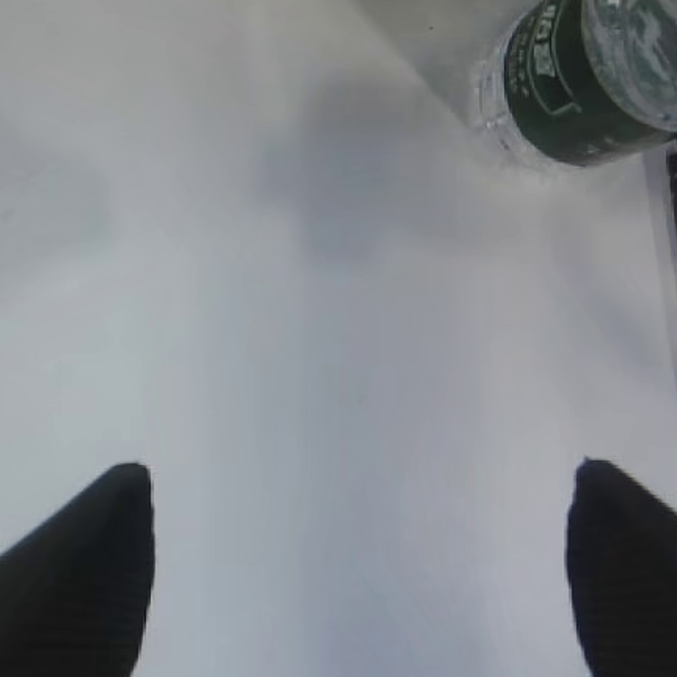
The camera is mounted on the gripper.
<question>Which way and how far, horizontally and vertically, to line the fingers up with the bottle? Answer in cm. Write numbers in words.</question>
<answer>Seven centimetres to the right / six centimetres up</answer>
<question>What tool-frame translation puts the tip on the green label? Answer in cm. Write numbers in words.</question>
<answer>Six centimetres to the right / five centimetres up / thirteen centimetres forward</answer>
